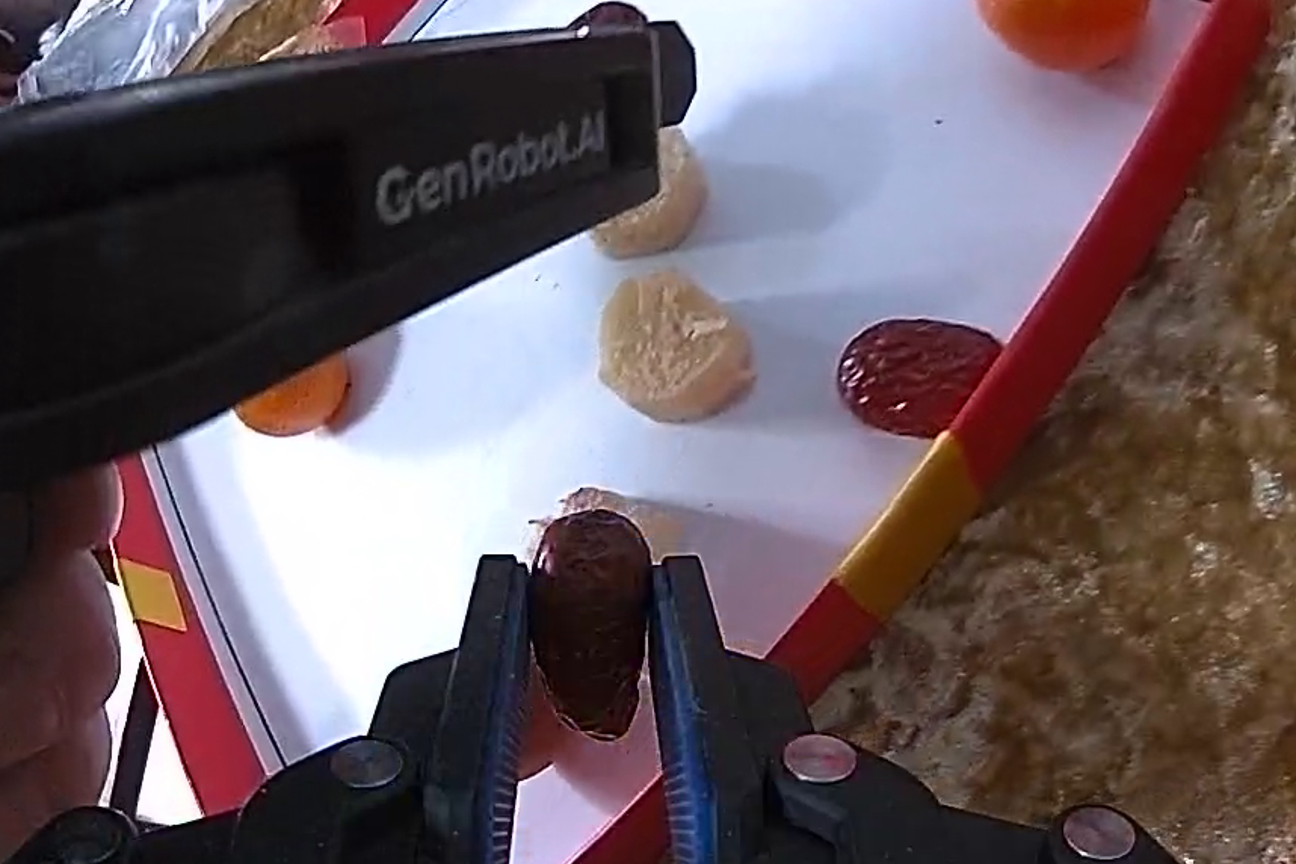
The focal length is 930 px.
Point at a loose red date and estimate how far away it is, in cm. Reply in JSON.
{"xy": [914, 373], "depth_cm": 13.9}
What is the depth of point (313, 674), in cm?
20.3
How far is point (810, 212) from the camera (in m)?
0.182
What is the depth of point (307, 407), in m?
0.227
